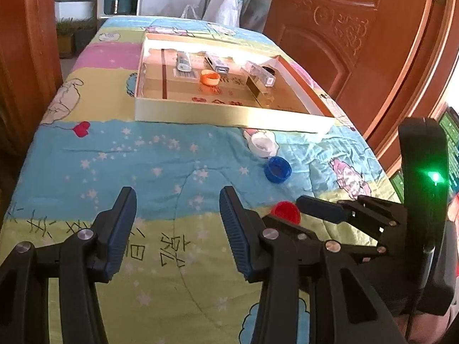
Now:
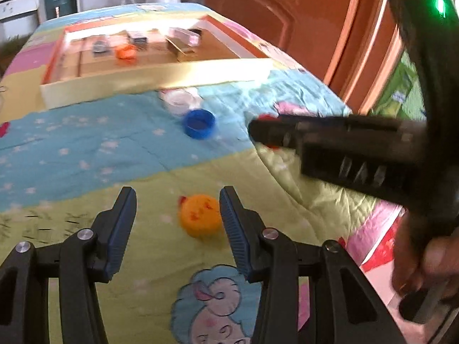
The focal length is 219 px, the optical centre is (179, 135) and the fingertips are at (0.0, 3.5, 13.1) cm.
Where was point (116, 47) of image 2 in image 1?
[199, 70]
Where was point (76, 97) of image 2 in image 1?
[166, 117]
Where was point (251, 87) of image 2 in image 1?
[315, 141]
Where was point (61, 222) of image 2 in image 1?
[155, 241]
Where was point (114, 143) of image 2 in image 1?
[205, 173]
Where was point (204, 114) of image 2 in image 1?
[281, 162]
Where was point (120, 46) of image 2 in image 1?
[203, 70]
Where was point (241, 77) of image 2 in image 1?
[307, 129]
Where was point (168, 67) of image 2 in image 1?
[254, 110]
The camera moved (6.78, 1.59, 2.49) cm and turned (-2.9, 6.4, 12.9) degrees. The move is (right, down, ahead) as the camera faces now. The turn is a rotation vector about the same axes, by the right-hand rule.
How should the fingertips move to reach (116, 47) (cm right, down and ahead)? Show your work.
Match in image 1: (199, 70)
Lens distortion: too large to triangulate
Depth by eye ≈ 29.9 cm
Right of the camera ≈ -9.4 cm
Down from the camera ≈ -13.2 cm
Offset = (right, down, depth) - fingertips = (-9.4, -13.2, 29.9) - (0.0, 3.5, 13.1) = (-9.4, -16.7, 16.8) cm
Between the fingers? no
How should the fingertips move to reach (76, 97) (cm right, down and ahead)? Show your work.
Match in image 1: (166, 117)
Lens distortion: too large to triangulate
Depth by eye ≈ 22.4 cm
Right of the camera ≈ -11.6 cm
Down from the camera ≈ -4.3 cm
Offset = (right, down, depth) - fingertips = (-11.6, -4.3, 22.4) - (0.0, 3.5, 13.1) = (-11.6, -7.8, 9.3) cm
Between the fingers? no
